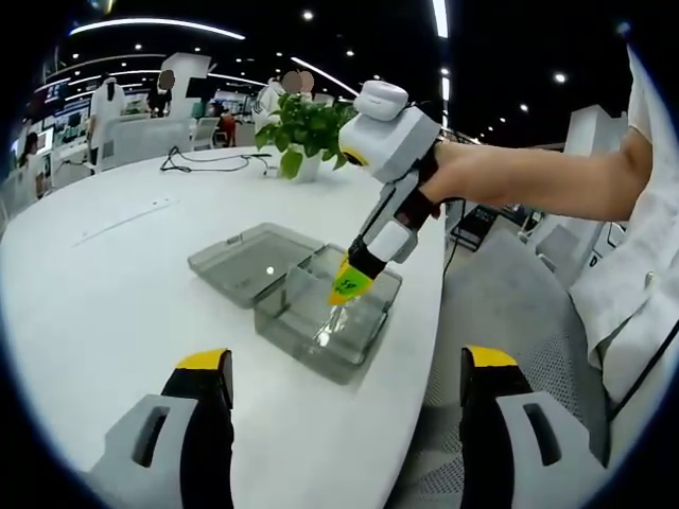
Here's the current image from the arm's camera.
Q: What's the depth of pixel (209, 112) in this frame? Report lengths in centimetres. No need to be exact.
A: 259 centimetres
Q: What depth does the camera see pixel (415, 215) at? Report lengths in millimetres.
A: 160 millimetres
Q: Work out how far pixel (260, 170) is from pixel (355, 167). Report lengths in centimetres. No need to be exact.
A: 72 centimetres
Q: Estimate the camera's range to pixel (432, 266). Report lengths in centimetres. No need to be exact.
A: 45 centimetres
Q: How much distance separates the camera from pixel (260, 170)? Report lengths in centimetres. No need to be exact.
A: 74 centimetres
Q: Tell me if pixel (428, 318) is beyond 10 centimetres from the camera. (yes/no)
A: yes
